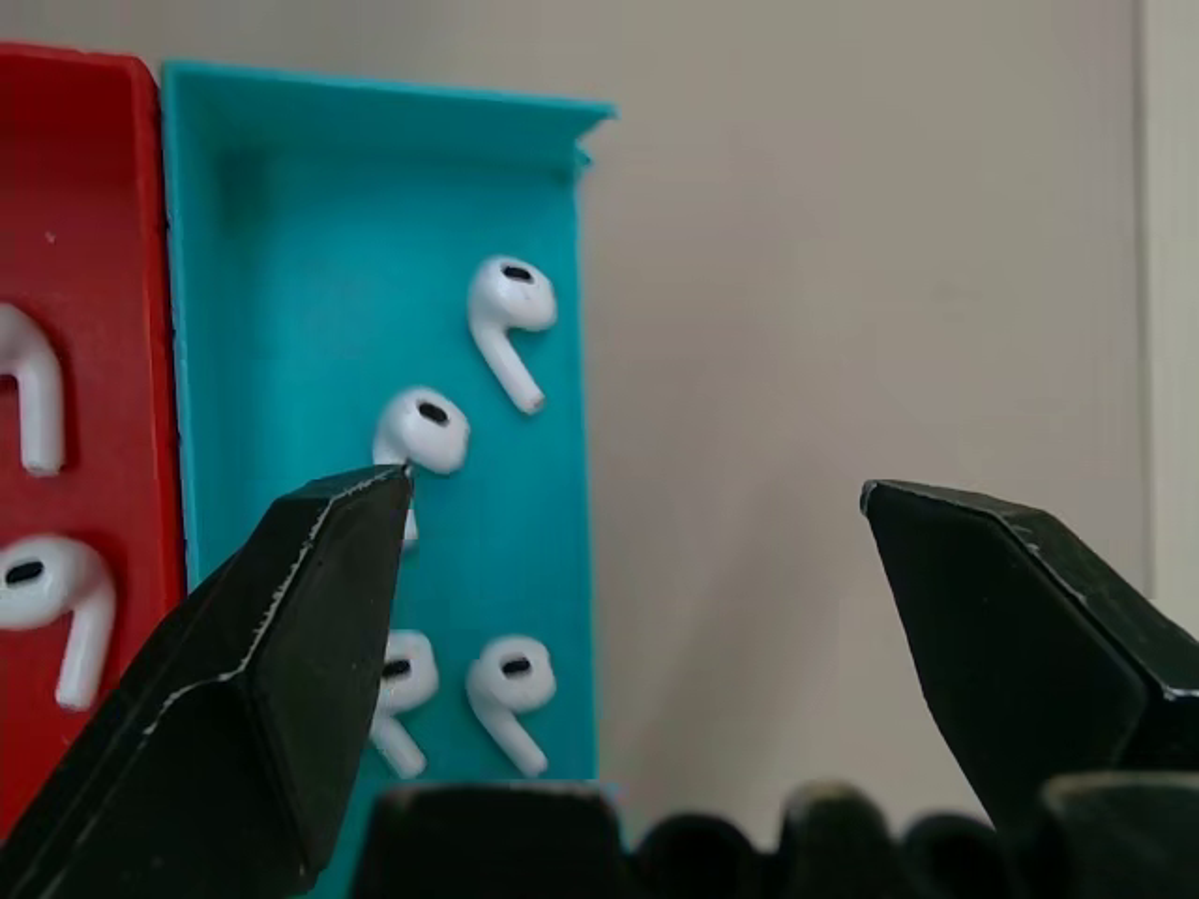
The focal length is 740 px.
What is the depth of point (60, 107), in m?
0.12
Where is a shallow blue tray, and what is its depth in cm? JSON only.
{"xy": [340, 206], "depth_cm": 14.4}
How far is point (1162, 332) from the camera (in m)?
0.23
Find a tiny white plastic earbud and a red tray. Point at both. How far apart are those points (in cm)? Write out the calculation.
Tiny white plastic earbud: at (510, 682), depth ≈ 14.9 cm
Red tray: at (85, 253), depth ≈ 13.1 cm
Gap across the image ≈ 11.1 cm
Depth gap = 14.9 - 13.1 = 1.8 cm
Total distance = sqrt(gap across the image^2 + depth gap^2) = sqrt(11.1^2 + 1.8^2) = 11.2 cm
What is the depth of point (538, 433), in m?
0.16
